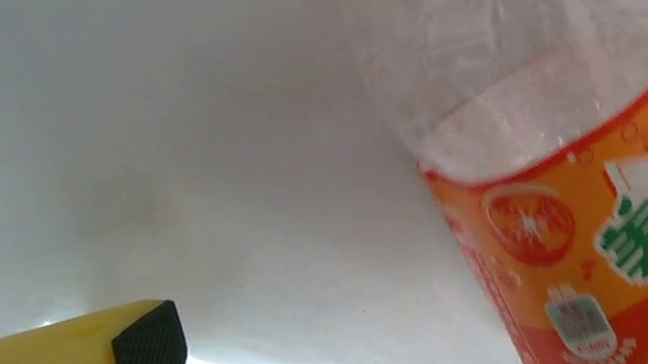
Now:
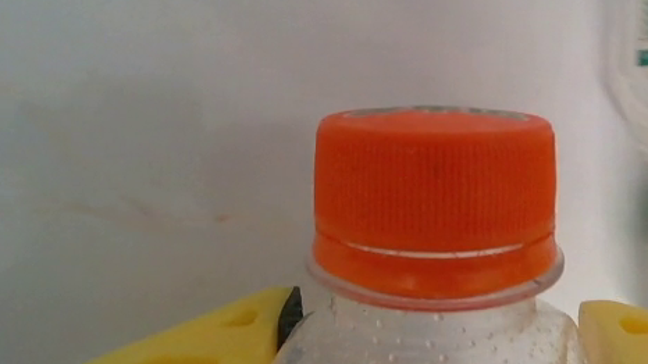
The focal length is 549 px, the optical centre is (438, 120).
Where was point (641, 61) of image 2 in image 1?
out of view
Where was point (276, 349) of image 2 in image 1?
on the gripper
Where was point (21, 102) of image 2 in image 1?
out of view
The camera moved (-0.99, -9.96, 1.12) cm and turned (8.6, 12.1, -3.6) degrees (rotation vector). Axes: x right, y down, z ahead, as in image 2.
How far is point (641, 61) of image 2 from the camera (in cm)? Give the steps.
Match in image 1: out of view, so can't triangulate
Estimated depth ≈ 14.1 cm
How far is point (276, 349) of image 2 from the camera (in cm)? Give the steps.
Match in image 1: it moves with the camera, so can't triangulate
Estimated depth ≈ 7.3 cm
